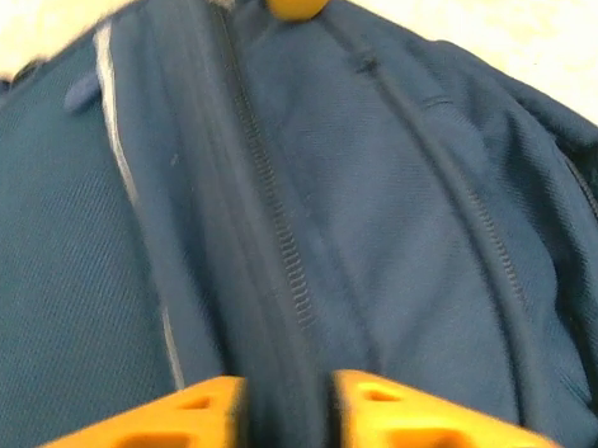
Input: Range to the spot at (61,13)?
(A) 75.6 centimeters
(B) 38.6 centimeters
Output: B
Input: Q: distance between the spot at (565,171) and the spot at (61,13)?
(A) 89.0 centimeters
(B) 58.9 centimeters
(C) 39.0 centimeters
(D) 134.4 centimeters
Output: C
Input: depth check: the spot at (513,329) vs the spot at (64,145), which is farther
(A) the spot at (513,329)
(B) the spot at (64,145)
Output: B
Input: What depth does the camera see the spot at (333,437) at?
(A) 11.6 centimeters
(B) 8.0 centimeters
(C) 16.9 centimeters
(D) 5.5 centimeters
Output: B
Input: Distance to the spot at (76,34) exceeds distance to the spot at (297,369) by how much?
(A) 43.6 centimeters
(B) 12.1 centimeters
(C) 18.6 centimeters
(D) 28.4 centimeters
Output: D
